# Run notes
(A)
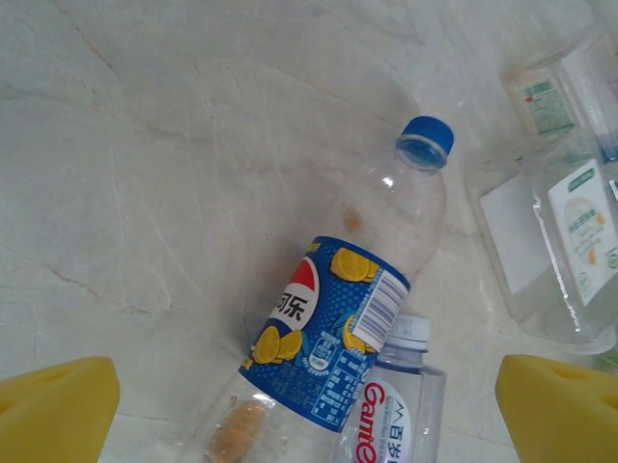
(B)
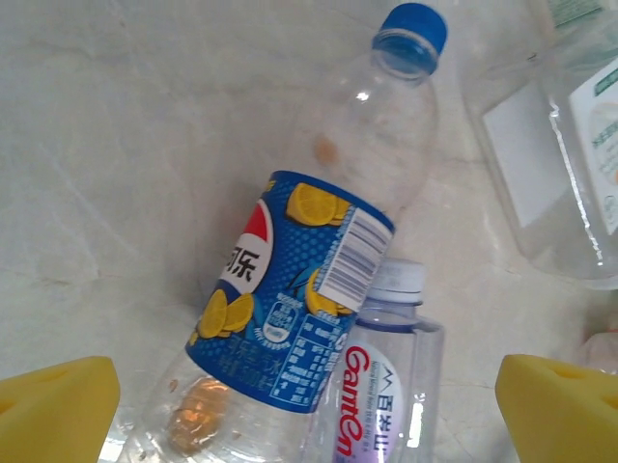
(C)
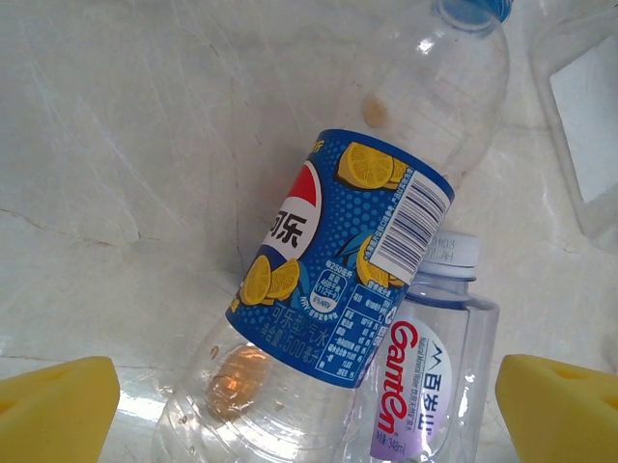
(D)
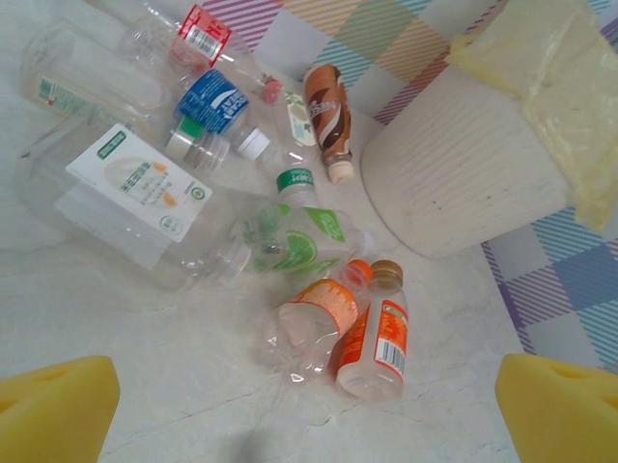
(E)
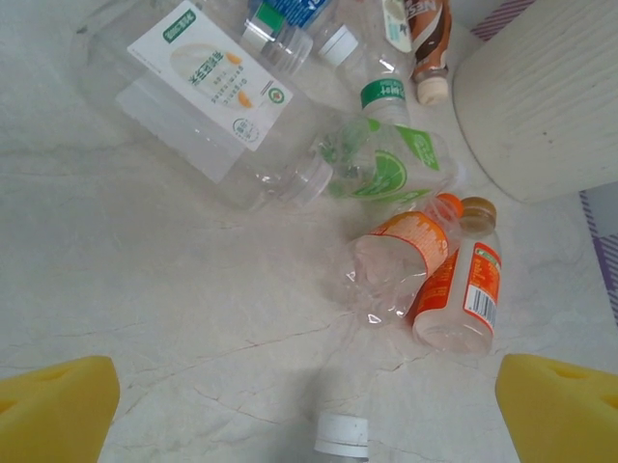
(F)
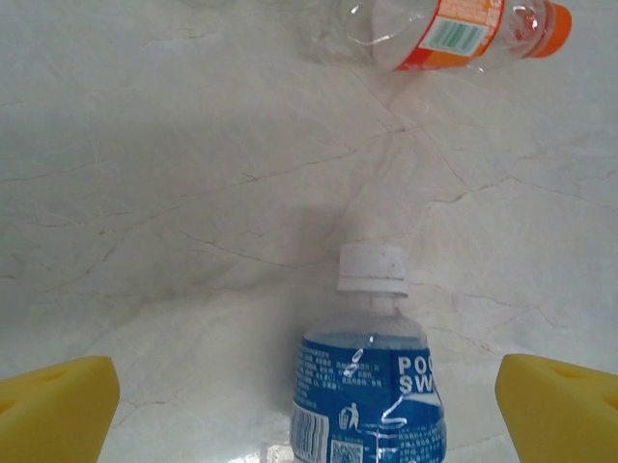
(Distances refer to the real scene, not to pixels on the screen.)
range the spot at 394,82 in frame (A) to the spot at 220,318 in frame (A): 19.0 cm
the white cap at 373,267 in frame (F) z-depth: 16.1 cm
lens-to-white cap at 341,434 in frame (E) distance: 21.2 cm
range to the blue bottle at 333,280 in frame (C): 11.9 cm
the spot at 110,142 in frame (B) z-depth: 15.2 cm
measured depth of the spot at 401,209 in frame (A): 25.5 cm
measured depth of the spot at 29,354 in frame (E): 18.2 cm
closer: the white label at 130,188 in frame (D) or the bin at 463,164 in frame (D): the white label
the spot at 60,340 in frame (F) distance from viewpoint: 16.0 cm
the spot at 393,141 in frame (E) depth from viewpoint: 28.8 cm
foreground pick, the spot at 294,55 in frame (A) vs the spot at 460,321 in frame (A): the spot at 294,55 in frame (A)
